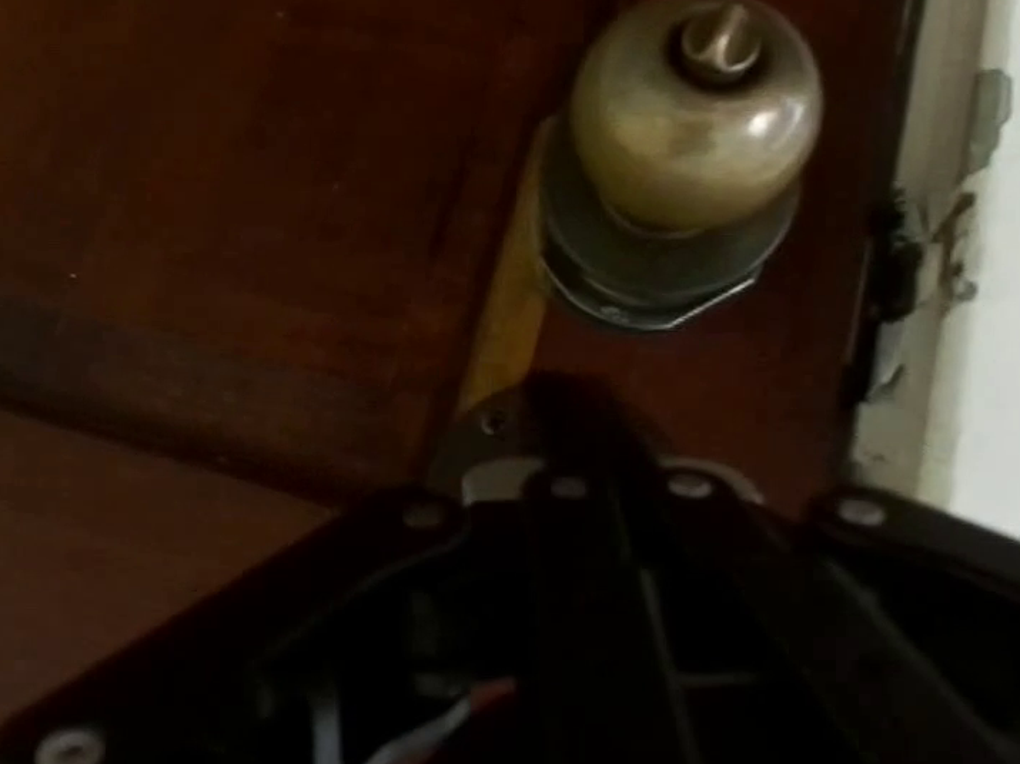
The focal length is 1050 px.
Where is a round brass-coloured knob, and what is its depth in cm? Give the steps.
Location: (699, 90)
Edge pixels: (574, 140), (817, 80)
Span in the image = √((817 − 574)² + (140 − 80)²) = 250 px
Physical span ≈ 5.0 cm
Distance from the camera = focal length × physical span ÷ span in the image = 1050 × 5.0 ÷ 250 = 21.0 cm
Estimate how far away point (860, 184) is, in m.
0.28
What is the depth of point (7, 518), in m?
0.27
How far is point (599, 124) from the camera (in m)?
0.22
